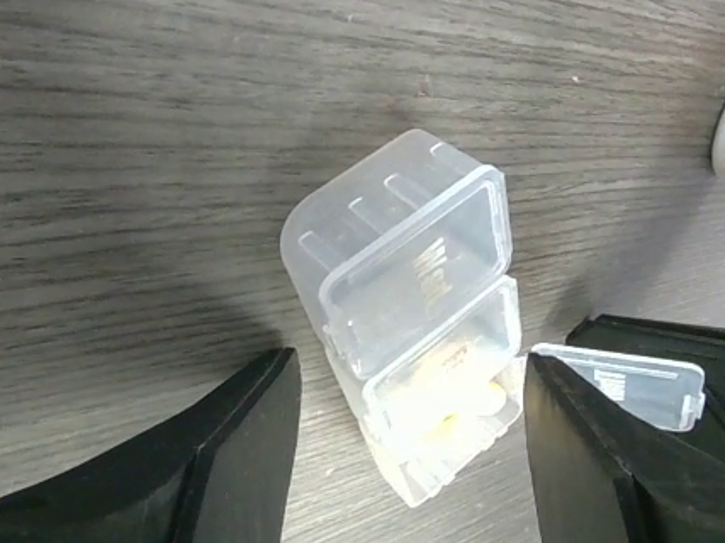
Of the pill box at pixel (x=415, y=233) and point (x=603, y=518), the camera is farther from the pill box at pixel (x=415, y=233).
The picture puts point (x=695, y=262) at a depth of 0.26 metres.
Measured from the camera, point (x=267, y=128) is 0.12 metres away.
The camera depth at point (x=262, y=63) is 0.11 metres.
From where the picture was taken, point (x=340, y=119) is about 0.13 metres away.
Point (x=252, y=262) appears at a camera distance of 0.13 metres.
The picture puts point (x=389, y=291) at a depth of 0.12 metres.
